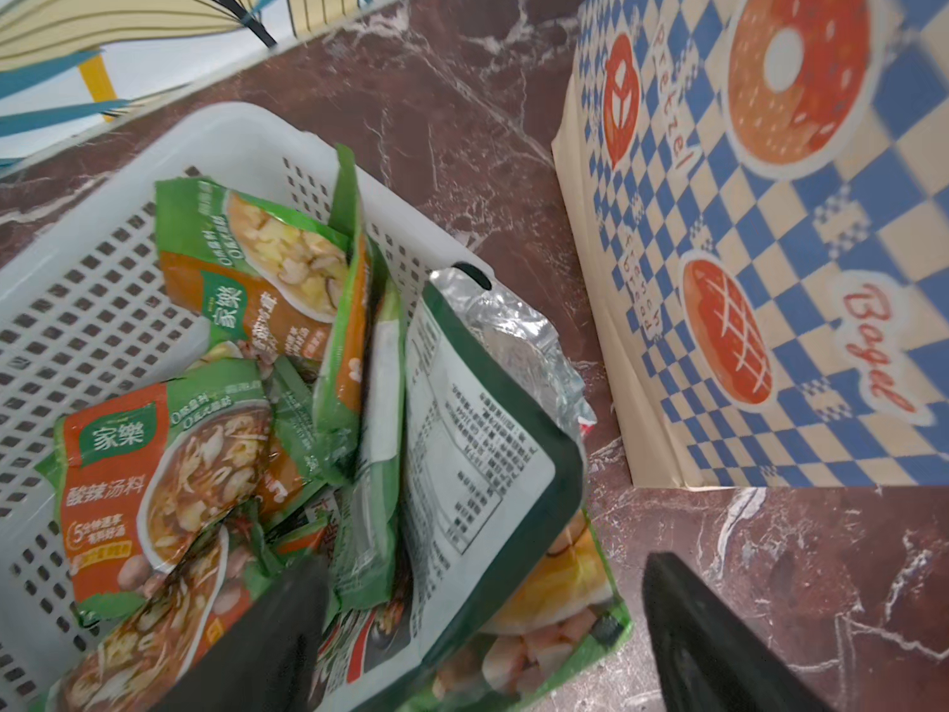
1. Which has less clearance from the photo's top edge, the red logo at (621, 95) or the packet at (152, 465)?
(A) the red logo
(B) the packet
(A) the red logo
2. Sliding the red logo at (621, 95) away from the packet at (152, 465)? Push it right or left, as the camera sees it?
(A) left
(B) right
(B) right
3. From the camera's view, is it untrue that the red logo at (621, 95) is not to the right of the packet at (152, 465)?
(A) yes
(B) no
(A) yes
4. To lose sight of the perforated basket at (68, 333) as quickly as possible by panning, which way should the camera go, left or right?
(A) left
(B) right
(B) right
